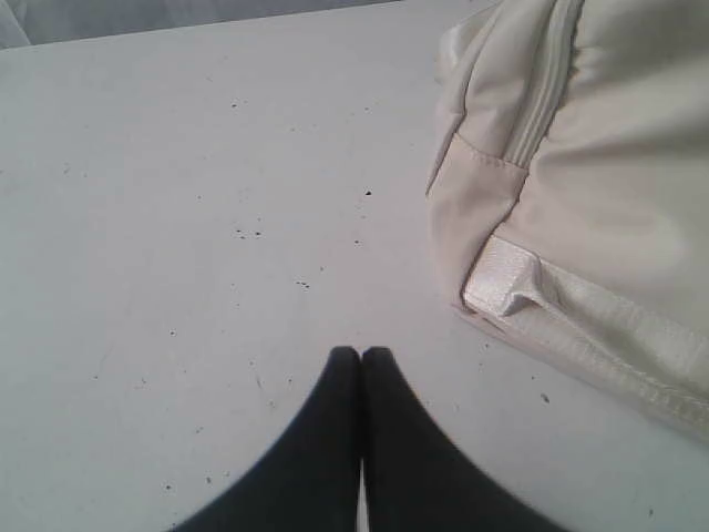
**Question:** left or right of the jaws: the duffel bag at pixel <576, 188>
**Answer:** Right.

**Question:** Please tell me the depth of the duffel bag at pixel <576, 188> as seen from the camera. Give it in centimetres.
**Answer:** Approx. 26.2 centimeters.

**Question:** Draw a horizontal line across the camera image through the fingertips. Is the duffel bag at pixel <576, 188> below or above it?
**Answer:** Above.

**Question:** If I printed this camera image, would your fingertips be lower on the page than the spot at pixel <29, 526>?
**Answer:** No.

